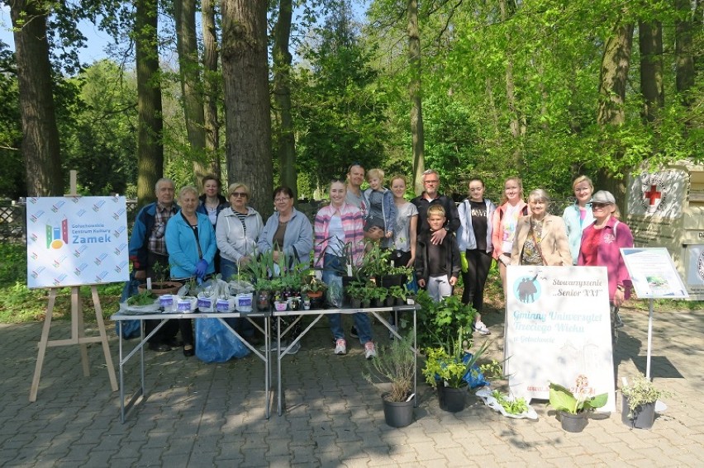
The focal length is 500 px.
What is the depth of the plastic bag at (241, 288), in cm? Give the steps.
Edge pixels: (229, 288), (253, 285)
Actual size: about 20.1 cm
Size in pixels = sqrt((253 - 229)^2 + (288 - 285)^2) = 24 px
Distance from the camera = focal length * actual size / size in pixels = 500 * 20.1 / 24 = 418.8 cm
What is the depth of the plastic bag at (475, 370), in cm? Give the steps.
Edge pixels: (464, 352), (483, 386)
Actual size: about 33.1 cm
Size in pixels = sqrt((483 - 464)^2 + (386 - 352)^2) = 39 px
Distance from the camera = focal length * actual size / size in pixels = 500 * 33.1 / 39 = 424.4 cm
